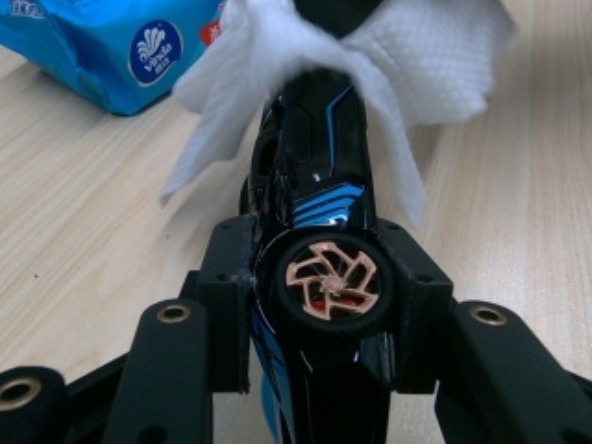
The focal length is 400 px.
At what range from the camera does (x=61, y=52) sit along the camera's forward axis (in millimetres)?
191

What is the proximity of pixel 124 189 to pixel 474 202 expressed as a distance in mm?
155

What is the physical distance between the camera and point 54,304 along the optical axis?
0.147 m

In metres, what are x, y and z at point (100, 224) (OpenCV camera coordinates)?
(-0.086, 0.001, 0.172)

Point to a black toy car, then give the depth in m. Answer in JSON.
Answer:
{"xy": [322, 185], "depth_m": 0.097}

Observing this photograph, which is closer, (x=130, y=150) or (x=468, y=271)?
(x=468, y=271)

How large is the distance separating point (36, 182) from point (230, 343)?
173 mm

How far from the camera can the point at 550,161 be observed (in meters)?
0.181

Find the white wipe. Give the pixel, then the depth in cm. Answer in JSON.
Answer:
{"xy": [396, 63], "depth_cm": 11.5}

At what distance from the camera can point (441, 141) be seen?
0.636ft

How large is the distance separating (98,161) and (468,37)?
17.3 cm

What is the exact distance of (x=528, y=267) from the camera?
0.484 feet

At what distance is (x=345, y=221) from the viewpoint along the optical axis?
0.092 meters

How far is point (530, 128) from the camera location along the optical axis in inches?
7.74

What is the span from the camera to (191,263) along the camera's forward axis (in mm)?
156

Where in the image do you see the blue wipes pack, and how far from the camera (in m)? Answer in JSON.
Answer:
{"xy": [110, 47], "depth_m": 0.190}

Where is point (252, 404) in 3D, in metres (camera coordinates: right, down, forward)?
(-0.013, 0.055, 0.121)

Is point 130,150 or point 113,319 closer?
point 113,319

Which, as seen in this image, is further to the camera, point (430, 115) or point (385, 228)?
point (430, 115)

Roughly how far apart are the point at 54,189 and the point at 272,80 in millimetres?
142
